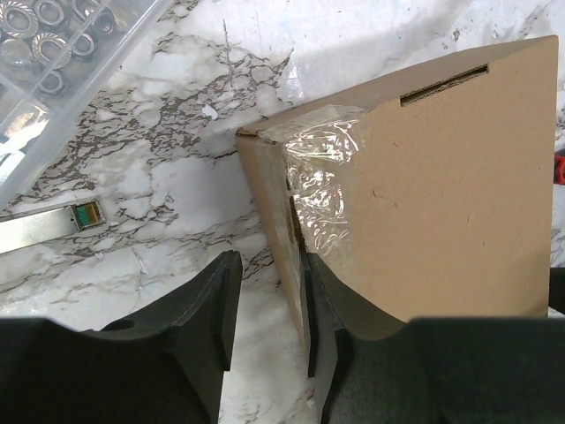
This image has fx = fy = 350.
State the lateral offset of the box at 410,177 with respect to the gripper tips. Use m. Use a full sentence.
The TCP must translate sideways to align with the box at 410,177, by 0.068 m to the right.

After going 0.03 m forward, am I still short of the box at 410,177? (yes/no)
yes

